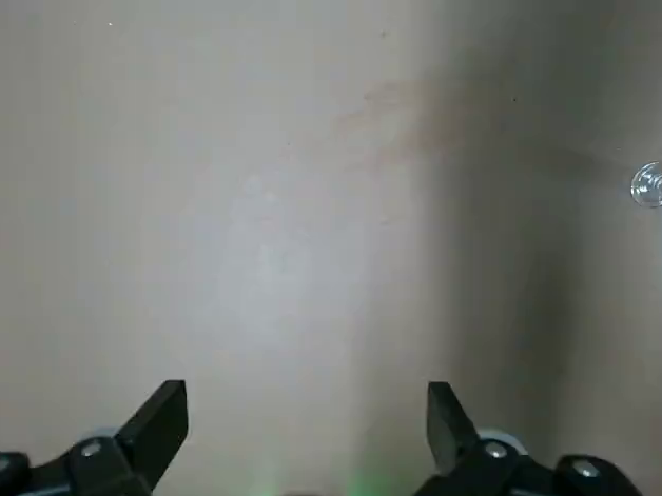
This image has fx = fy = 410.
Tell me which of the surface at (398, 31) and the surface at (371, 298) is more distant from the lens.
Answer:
the surface at (371, 298)
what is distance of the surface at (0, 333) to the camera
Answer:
0.652 m
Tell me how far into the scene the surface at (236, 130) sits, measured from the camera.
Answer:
0.558 m
